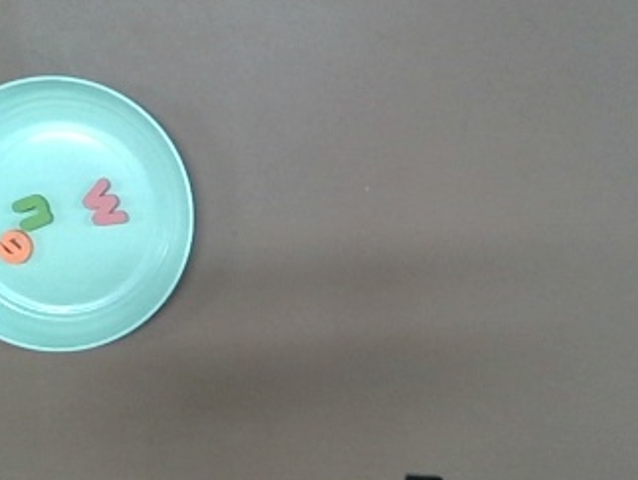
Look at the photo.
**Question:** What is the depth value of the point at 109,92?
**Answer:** Roughly 52.0cm.

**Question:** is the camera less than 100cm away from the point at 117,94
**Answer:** Yes.

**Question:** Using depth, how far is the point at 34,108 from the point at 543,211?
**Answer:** Roughly 38.2cm.

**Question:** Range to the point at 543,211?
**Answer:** Roughly 59.0cm.

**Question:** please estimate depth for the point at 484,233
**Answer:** Roughly 58.8cm.

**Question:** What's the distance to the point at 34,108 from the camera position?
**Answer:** Roughly 53.2cm.

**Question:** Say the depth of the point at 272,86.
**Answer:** Roughly 55.4cm.

